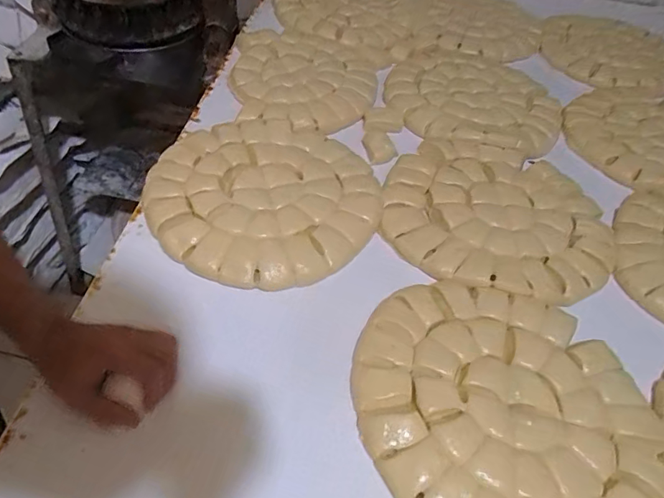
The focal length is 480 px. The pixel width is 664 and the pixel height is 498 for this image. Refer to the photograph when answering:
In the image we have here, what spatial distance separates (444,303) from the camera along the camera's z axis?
58.4cm

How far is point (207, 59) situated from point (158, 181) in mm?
523

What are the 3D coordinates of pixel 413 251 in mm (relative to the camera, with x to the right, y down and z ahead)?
(106, 4, 641)

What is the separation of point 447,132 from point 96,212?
1.247m

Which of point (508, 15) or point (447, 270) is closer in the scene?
point (447, 270)

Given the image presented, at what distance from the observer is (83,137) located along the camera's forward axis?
139.2 centimetres

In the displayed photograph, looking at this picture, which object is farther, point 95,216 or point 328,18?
point 95,216

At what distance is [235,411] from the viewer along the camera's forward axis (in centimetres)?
48.9

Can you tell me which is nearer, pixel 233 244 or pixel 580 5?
pixel 233 244

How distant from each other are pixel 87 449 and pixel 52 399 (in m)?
0.067

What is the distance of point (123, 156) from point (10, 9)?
423mm

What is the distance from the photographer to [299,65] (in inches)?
33.85

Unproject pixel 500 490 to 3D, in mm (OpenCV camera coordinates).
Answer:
(154, 223, 454)

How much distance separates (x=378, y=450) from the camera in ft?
1.559

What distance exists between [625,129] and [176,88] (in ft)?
2.977

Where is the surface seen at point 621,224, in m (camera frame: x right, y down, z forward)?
(0.424, -0.036, 0.732)

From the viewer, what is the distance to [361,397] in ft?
1.657

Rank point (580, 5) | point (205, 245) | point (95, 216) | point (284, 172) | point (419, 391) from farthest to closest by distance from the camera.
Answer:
point (95, 216)
point (580, 5)
point (284, 172)
point (205, 245)
point (419, 391)

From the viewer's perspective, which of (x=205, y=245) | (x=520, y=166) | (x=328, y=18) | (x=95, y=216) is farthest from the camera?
(x=95, y=216)

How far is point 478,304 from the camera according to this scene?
0.587m

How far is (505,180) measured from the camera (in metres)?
0.737

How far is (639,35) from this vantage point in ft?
3.565

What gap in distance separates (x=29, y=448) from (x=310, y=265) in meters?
0.346
